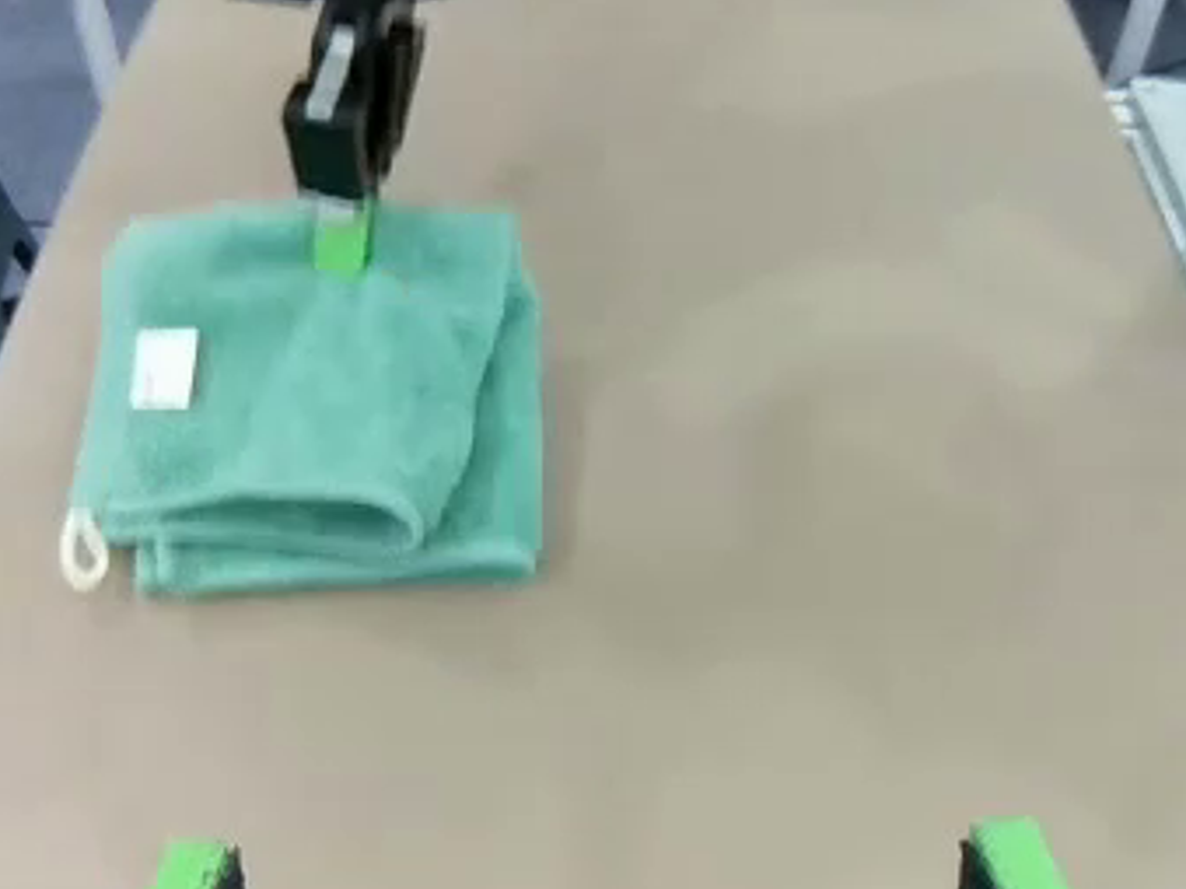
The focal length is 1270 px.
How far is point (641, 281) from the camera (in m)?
0.60
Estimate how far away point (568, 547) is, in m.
0.52
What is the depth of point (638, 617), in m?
0.50
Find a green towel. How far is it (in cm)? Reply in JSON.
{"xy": [351, 442], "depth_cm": 48.0}
